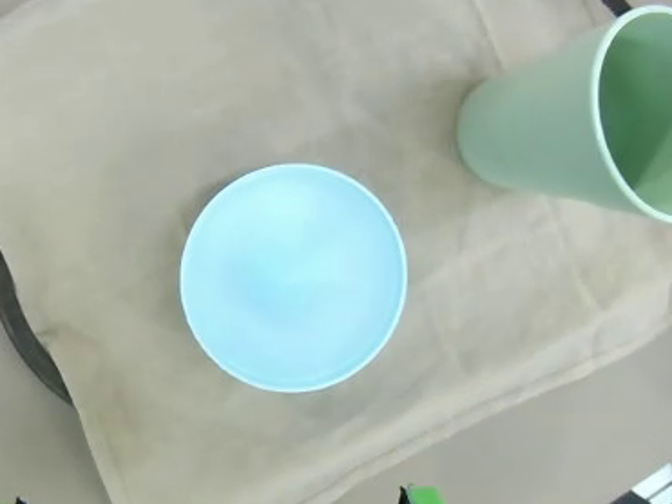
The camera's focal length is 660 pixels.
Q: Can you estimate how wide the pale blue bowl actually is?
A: About 0.125 m, judging by the image.
